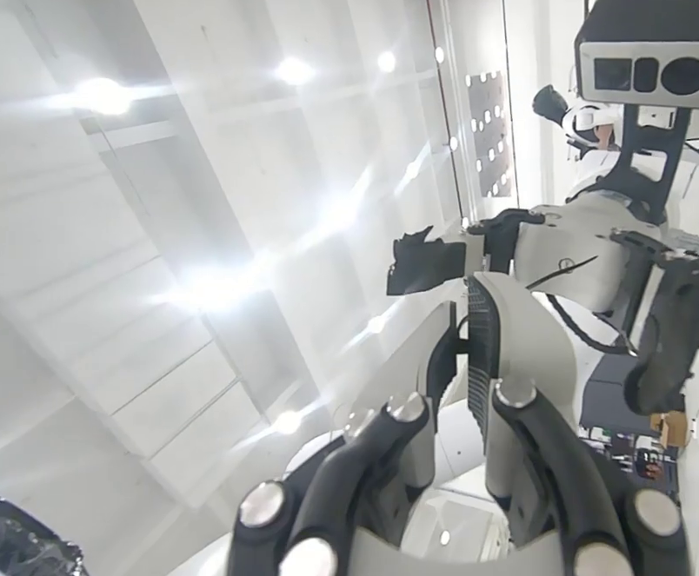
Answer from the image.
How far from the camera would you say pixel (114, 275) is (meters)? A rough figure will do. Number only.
5.4
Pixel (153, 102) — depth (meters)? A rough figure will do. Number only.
5.5
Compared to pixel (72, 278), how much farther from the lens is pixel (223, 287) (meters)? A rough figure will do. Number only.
0.8
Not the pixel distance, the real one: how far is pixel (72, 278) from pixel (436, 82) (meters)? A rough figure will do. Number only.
6.7
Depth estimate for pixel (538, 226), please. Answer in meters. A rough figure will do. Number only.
0.2
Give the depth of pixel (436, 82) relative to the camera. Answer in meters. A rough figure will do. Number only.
7.8
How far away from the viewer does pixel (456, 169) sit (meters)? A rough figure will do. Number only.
8.2
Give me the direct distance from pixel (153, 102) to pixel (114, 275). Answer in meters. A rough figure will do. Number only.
2.1
